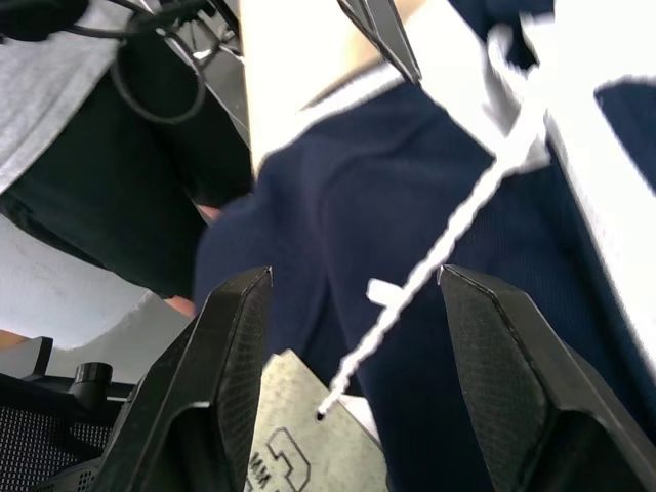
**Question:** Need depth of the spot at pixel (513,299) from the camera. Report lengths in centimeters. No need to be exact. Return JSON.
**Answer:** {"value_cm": 7}

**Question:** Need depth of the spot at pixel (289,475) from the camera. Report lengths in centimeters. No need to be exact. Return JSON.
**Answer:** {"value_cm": 12}

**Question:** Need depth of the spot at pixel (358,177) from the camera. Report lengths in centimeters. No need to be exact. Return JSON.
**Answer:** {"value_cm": 15}

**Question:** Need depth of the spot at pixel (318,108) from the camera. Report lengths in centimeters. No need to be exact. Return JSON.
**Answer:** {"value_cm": 20}

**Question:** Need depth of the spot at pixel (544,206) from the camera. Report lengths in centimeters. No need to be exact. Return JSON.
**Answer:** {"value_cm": 11}

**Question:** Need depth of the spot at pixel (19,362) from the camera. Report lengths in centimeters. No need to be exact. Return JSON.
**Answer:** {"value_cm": 51}

